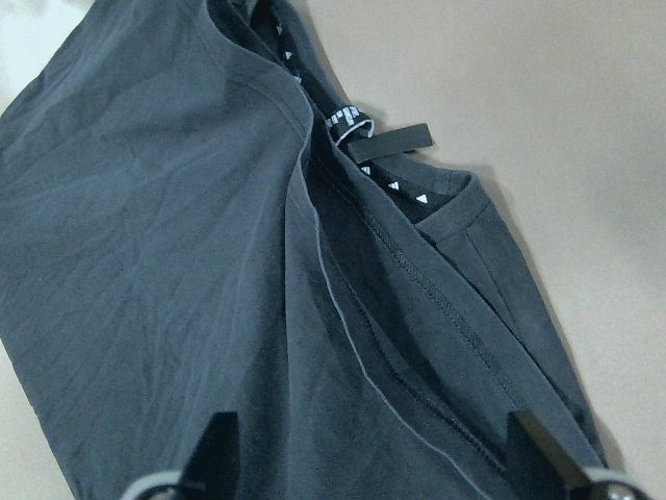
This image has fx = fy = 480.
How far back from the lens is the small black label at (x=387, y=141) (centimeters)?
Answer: About 28.2 centimeters.
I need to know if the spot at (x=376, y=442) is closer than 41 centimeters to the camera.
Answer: Yep.
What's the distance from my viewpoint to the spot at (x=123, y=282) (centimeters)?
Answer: About 37.4 centimeters.
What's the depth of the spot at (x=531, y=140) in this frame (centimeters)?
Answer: About 25.8 centimeters.
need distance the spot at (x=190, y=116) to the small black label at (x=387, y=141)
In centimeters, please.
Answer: About 15.5 centimeters.
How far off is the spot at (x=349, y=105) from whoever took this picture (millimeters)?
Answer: About 296 millimeters.
